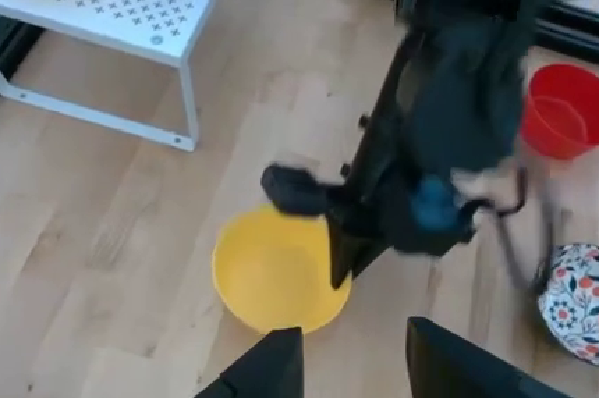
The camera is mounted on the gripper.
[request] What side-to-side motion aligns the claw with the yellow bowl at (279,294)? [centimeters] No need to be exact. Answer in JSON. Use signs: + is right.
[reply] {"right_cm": -4}
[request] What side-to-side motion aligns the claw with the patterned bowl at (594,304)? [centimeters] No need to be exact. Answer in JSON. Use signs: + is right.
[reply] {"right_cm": 28}
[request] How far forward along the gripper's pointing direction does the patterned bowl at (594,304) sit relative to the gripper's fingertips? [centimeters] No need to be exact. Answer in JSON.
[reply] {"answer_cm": 32}
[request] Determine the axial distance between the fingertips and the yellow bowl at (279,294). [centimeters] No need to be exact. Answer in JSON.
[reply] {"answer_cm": 29}
